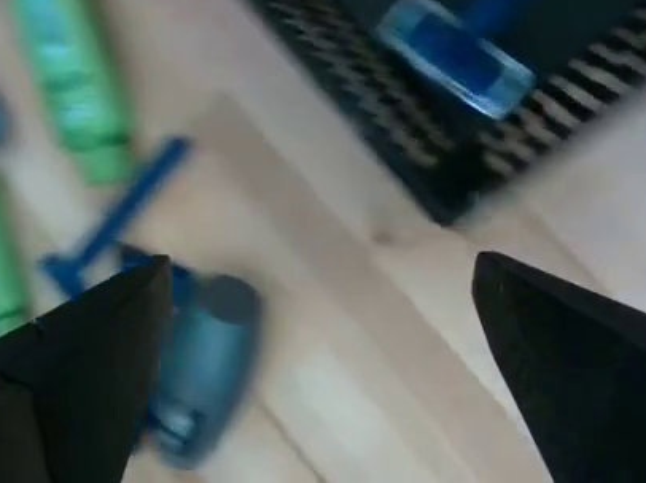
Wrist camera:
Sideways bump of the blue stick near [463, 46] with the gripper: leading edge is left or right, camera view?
right

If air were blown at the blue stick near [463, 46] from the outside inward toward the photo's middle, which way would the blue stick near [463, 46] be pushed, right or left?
left

